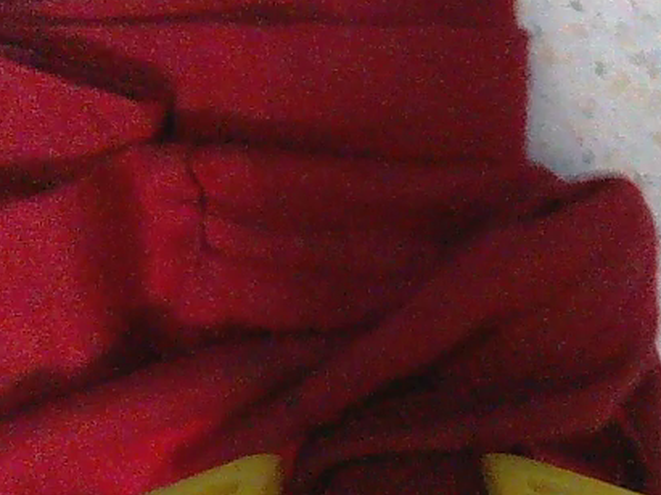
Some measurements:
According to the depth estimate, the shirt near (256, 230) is 10.2 cm from the camera.
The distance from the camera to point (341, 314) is 9.8 cm.
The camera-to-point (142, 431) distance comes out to 10.3 cm.
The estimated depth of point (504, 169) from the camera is 9.7 cm.
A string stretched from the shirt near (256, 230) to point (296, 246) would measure 0.7 cm.
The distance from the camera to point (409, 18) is 9.6 cm.
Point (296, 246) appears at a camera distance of 10.1 cm.
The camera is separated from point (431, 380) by 8.9 cm.
